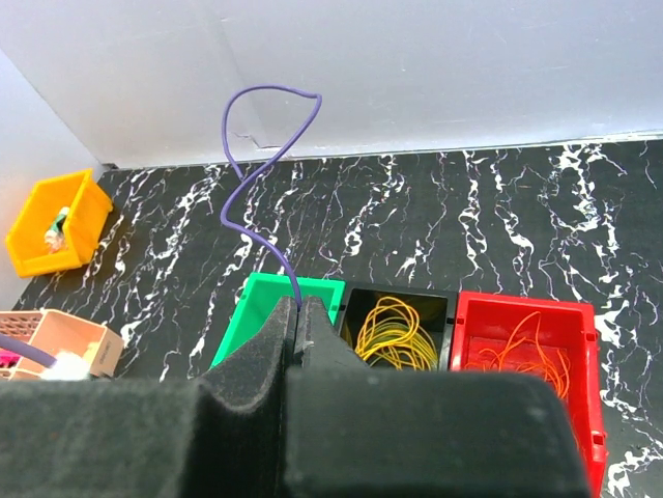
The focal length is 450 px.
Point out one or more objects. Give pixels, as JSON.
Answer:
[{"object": "thin purple cable", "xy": [229, 201]}]

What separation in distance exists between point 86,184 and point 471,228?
631 mm

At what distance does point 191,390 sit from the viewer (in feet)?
0.124

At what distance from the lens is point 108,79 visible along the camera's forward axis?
76.2 centimetres

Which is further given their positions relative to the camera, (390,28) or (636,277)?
(390,28)

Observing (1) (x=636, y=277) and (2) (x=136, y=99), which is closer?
(1) (x=636, y=277)

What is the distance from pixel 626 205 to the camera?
1.835 feet

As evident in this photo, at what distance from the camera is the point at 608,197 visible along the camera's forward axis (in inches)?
22.54

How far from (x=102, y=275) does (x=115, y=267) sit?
0.083 ft

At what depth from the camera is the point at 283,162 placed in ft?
2.573

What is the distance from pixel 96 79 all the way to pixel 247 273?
45.0cm

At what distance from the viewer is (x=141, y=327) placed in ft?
2.085

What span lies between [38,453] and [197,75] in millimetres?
778

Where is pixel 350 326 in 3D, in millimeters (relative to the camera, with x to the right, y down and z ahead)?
(21, 85, 493)

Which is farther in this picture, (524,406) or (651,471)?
(651,471)

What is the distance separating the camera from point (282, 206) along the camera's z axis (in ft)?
2.346

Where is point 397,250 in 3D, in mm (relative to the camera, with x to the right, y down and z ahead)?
(88, 2, 605)

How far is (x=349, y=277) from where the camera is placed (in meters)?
0.599
